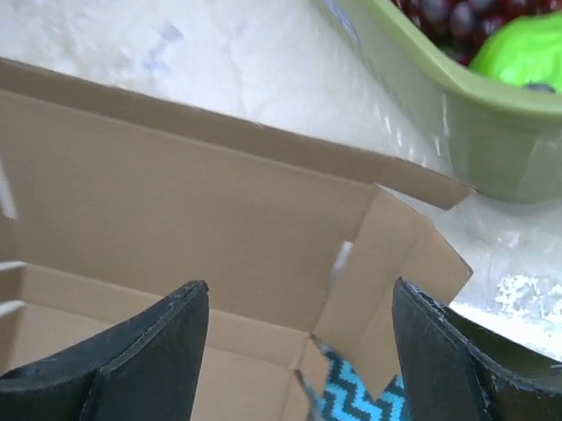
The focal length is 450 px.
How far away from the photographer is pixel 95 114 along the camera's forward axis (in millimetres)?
212

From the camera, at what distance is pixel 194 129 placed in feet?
0.675

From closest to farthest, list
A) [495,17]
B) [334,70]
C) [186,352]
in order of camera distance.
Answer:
[186,352], [495,17], [334,70]

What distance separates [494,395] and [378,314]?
0.180 m

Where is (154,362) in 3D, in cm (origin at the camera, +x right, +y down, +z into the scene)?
(-2.7, 3.3, 9.6)

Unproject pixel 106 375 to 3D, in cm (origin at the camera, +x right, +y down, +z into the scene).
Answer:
(-2.9, 2.7, 7.3)

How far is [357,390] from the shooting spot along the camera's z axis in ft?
0.924

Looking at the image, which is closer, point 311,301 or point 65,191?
point 65,191

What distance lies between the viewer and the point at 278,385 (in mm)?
305

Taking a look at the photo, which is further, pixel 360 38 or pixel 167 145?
pixel 360 38

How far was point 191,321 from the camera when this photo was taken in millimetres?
126

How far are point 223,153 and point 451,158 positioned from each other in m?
0.155

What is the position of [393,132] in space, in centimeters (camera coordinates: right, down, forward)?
(9.0, -6.2, 35.7)

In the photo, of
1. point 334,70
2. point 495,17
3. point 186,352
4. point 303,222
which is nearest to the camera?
point 186,352

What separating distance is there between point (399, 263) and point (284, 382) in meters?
0.138

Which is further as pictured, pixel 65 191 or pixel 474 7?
pixel 474 7

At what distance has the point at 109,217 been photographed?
255 mm

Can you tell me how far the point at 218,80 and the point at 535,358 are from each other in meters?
0.404

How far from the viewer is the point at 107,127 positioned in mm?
217

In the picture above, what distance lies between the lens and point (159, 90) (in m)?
0.460

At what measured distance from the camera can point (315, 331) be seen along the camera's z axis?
0.293 m

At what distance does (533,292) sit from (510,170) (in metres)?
0.099

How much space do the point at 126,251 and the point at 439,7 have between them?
0.251 metres
